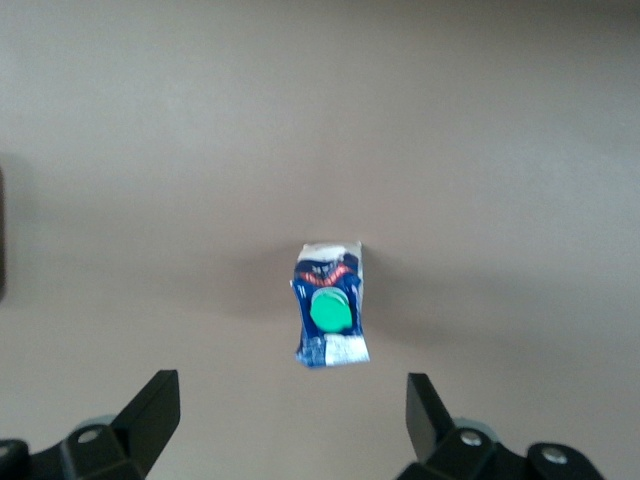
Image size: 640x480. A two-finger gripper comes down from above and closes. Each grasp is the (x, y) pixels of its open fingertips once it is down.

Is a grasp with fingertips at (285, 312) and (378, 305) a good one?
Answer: Yes

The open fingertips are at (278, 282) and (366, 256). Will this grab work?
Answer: No

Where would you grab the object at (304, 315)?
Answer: [[290, 313], [372, 306]]

